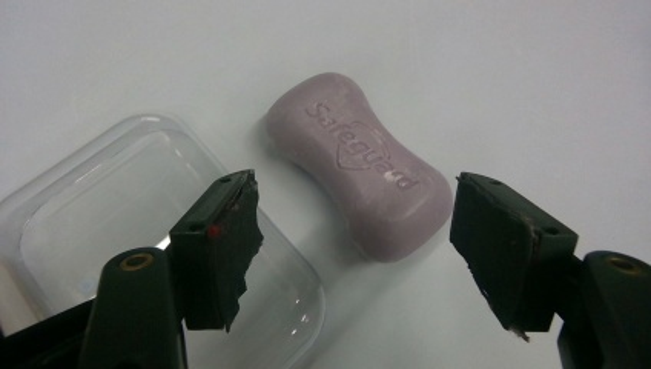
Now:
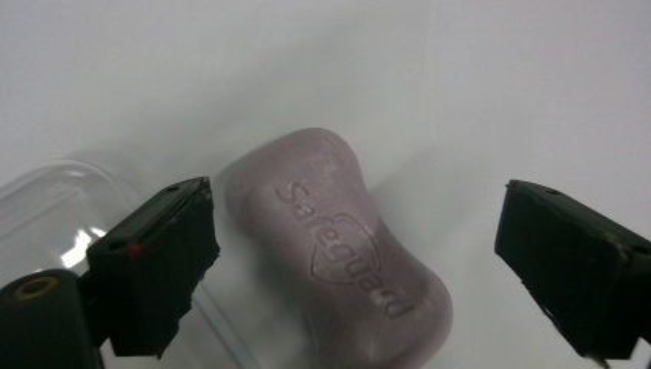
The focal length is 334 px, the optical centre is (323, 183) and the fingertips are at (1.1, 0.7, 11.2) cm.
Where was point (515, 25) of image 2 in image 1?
out of view
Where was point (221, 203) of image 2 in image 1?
[263, 129]
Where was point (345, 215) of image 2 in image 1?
[358, 122]
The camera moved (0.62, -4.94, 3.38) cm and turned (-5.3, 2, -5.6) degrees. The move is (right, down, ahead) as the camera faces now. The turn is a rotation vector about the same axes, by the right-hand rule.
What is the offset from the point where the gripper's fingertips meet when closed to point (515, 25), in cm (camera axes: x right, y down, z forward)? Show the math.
Match in image 1: out of view, so can't triangulate
Estimated depth ~ 17.7 cm
Right of the camera ~ 10.3 cm
Down from the camera ~ -8.5 cm
Offset = (right, down, depth) - fingertips = (10.3, -8.5, 17.7) - (1.1, 0.7, 11.2) = (9.2, -9.2, 6.5) cm
If I closed now, would that point be between the fingertips? no
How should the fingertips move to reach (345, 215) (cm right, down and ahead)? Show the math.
Match in image 1: (358, 122)
Lens distortion: small
With the camera's turn undone = (358, 122) rotated by (5.3, -2, 5.6) degrees = (354, 93)
Shift in y = 93 - 215 = -122 px
Pixels from centre = 93 - 183 = -90 px
Depth = (focal length * move down - pixels from centre * move ahead) / shift = (334 * (-4.94) - (-90) * 3.38) / (-122) = (-1649.96 - (-304.2)) / (-122) = -1345.76 / (-122) = 11.0 cm
Right of the camera = (x - centre x) * depth / focal length = (345 - 323) * 11.0 / 334 = 0.7 cm
Down from the camera = (y - centre y) * depth / focal length = (215 - 183) * 11.0 / 334 = 1.1 cm
Offset = (right, down, depth) - fingertips = (0.7, 1.1, 11.0) - (1.1, 0.7, 11.2) = (-0.4, 0.4, -0.2) cm
If I closed now, would that point be between the fingertips? yes
